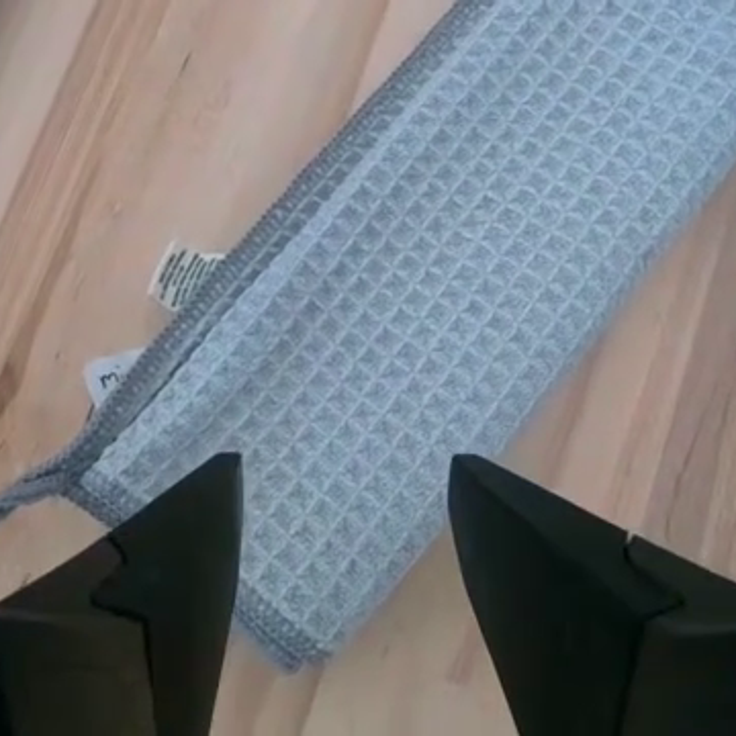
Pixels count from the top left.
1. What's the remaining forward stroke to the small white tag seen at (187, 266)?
3.8 inches
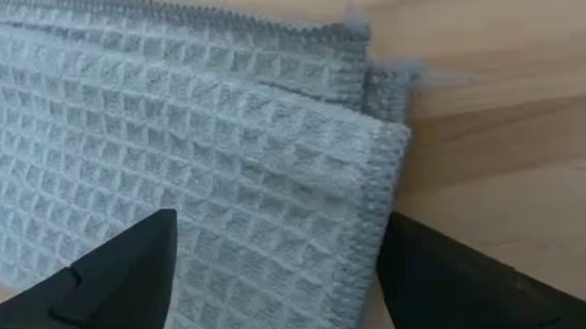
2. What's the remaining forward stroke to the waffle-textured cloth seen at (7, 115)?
1.8 inches
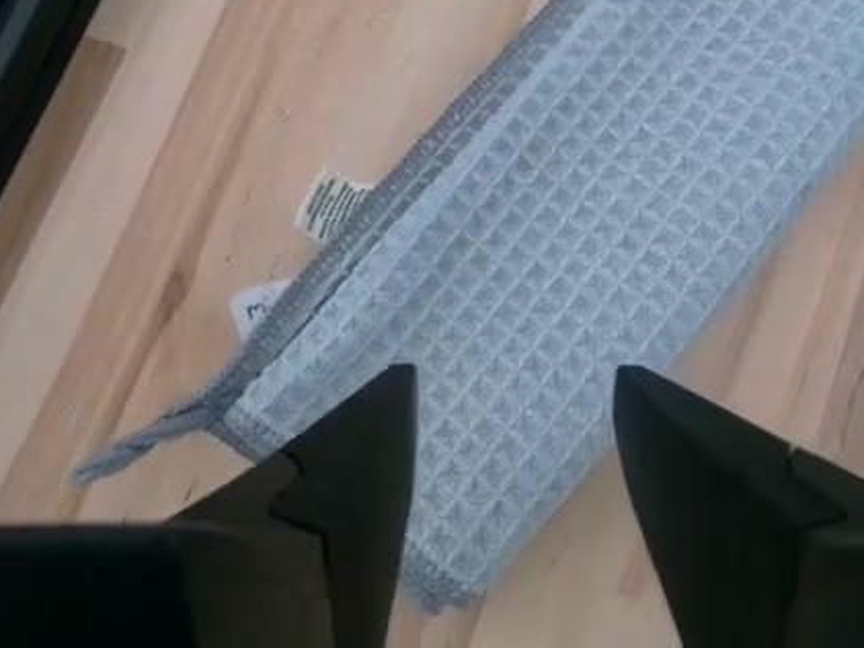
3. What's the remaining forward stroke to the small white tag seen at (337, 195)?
3.6 inches
